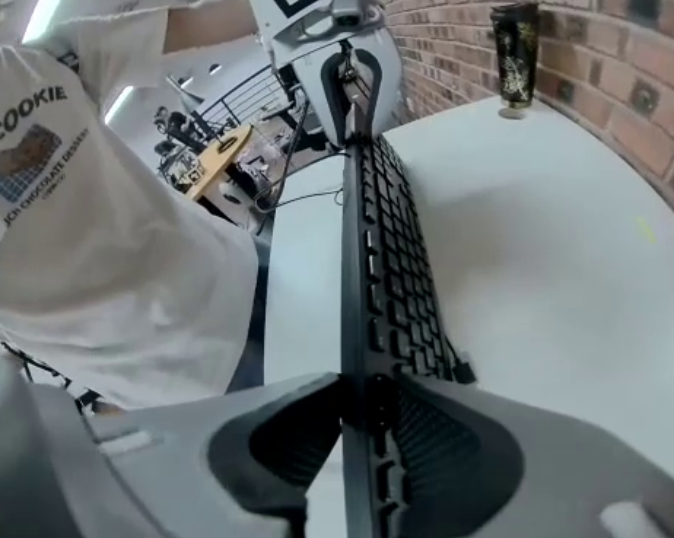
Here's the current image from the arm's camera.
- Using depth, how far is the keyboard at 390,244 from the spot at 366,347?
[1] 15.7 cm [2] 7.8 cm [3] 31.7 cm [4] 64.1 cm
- 2
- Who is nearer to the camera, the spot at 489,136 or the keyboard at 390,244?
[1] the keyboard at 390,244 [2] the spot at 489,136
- 1
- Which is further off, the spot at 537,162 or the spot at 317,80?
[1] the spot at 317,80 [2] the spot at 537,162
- 2
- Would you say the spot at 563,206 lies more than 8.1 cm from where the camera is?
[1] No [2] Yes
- 2
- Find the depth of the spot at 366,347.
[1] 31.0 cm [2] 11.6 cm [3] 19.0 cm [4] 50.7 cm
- 2
